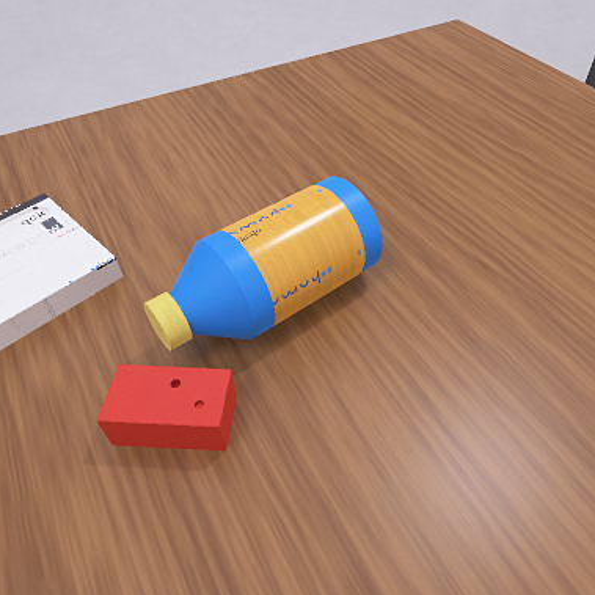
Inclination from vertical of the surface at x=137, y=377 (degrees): 90
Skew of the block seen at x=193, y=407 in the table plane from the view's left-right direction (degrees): 5
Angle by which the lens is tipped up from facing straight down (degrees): 41
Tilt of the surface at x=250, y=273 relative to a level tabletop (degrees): 39
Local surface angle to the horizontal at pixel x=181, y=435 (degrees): 90
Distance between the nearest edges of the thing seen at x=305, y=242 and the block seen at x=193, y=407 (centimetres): 1.0
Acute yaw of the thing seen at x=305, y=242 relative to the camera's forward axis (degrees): 55
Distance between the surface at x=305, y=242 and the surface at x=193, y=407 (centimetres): 10.6
